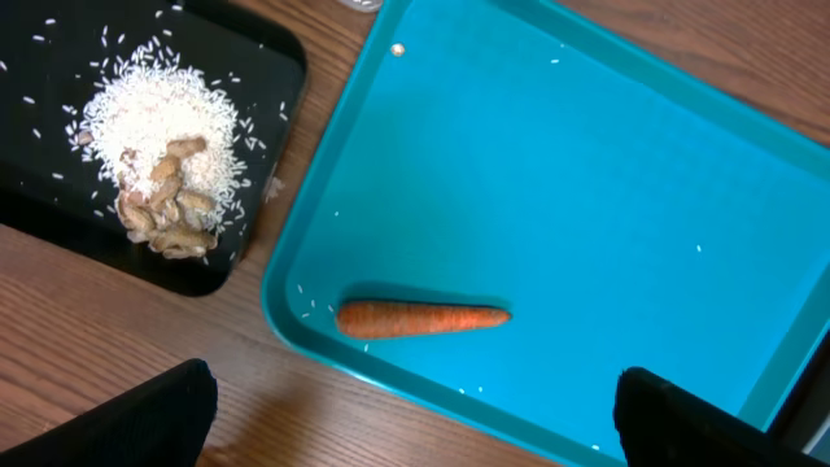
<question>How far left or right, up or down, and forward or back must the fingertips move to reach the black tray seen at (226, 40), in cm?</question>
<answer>13.2 centimeters to the left, 6.5 centimeters up, 25.0 centimeters forward.</answer>
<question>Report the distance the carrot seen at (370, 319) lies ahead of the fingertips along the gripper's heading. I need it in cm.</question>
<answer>Roughly 17.4 centimeters.</answer>
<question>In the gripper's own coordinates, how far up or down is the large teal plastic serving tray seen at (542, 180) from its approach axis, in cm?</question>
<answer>3.1 centimeters down.</answer>
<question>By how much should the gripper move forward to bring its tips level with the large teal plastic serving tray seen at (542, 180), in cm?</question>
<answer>Roughly 23.1 centimeters.</answer>
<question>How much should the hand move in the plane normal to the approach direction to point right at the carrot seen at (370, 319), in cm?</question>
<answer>3.3 centimeters to the left, 11.5 centimeters down.</answer>
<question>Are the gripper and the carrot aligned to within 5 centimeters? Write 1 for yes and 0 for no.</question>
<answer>0</answer>
